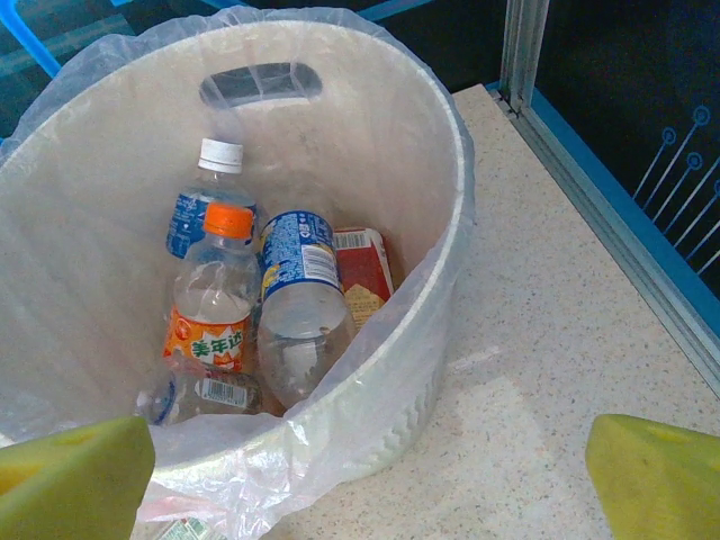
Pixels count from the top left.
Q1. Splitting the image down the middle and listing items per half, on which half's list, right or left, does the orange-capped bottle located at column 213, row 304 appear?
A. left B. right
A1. A

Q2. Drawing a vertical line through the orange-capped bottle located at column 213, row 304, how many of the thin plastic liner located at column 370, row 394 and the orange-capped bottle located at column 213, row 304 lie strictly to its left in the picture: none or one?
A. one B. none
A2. B

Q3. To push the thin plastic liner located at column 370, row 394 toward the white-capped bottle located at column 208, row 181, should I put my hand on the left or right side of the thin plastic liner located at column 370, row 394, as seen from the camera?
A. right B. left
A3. A

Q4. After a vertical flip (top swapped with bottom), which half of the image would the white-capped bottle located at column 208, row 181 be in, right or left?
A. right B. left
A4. B

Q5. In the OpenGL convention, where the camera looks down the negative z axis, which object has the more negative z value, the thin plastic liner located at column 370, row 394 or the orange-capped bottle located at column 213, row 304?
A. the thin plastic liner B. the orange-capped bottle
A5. B

